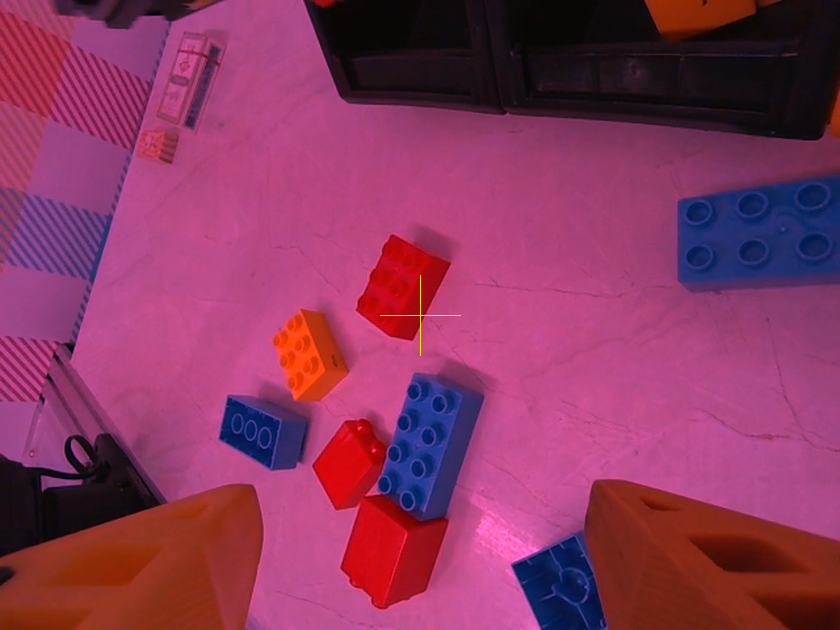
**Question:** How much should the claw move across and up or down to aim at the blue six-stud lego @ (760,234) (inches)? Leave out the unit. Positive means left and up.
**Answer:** [-4.5, 0.9]

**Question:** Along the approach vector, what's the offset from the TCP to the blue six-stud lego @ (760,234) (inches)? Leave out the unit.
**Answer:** 3.9

